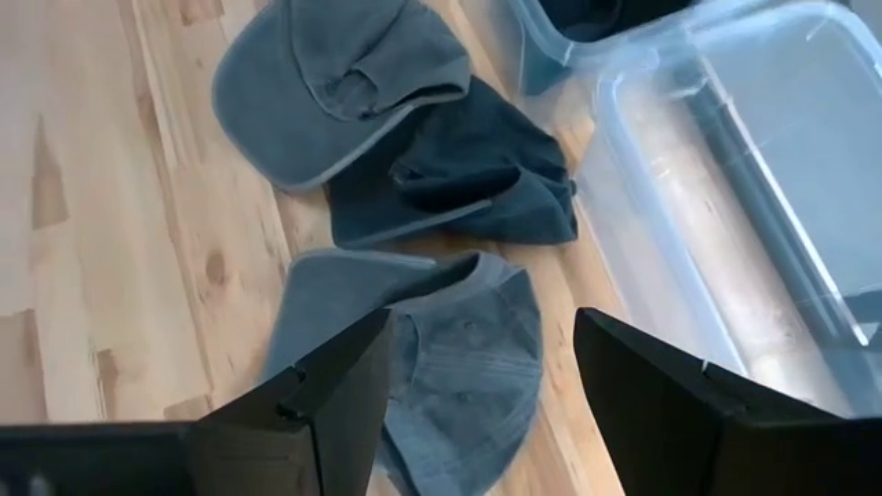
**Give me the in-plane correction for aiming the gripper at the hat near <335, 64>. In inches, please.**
Left: 4.8 in, up: 2.8 in

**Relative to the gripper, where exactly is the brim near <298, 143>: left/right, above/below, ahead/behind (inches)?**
Left: 5.9 in, up: 0.1 in, forward: 12.6 in

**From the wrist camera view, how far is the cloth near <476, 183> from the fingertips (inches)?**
8.8 in

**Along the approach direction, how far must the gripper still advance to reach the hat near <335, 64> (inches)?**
14.4 in

